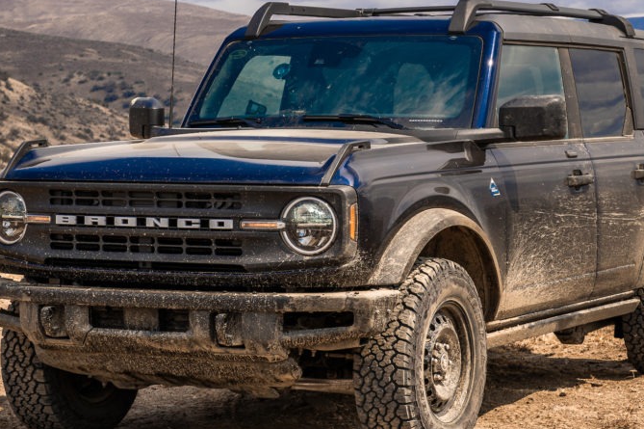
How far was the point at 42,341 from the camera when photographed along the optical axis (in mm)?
5465

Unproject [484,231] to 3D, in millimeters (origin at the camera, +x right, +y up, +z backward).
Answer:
(824, -88, -5807)

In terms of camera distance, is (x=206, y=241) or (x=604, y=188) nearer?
(x=206, y=241)

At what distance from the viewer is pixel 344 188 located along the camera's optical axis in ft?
16.1

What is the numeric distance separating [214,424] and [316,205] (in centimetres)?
203

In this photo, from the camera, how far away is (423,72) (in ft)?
20.5

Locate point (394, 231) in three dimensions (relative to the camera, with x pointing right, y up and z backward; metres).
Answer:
(0.33, -0.08, -5.22)

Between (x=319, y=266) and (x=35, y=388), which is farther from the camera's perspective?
(x=35, y=388)

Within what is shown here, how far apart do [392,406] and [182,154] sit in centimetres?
150

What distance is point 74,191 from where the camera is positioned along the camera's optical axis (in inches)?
216

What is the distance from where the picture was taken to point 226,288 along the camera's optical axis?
513cm

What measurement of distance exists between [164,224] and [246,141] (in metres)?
0.69

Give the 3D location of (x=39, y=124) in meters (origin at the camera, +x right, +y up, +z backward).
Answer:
(-13.30, 4.23, -54.84)

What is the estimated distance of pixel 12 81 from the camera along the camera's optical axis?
60742 mm

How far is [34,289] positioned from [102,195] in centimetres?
54

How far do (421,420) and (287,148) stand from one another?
1386 mm

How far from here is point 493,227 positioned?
5902 millimetres

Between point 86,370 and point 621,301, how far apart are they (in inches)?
142

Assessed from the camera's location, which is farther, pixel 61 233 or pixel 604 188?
pixel 604 188

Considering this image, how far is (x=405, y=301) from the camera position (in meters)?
5.20

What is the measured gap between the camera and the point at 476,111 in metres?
6.03
